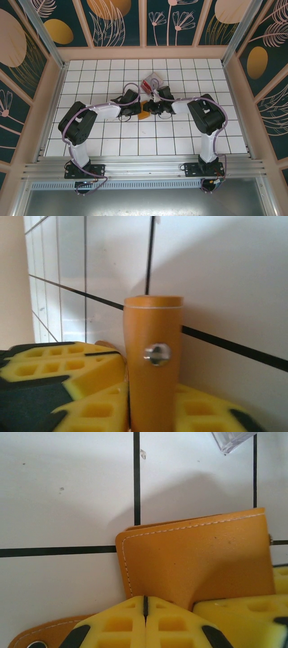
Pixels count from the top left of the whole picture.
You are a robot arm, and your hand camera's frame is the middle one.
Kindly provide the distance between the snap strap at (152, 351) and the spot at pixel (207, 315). Around 3.7 cm.
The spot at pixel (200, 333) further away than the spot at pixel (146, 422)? Yes.
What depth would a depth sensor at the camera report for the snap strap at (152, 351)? Around 5.7 cm.
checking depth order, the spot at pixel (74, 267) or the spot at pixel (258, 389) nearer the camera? The spot at pixel (258, 389).
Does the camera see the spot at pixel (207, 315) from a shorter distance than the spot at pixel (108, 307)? Yes.
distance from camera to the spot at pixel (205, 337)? Around 8.3 cm.
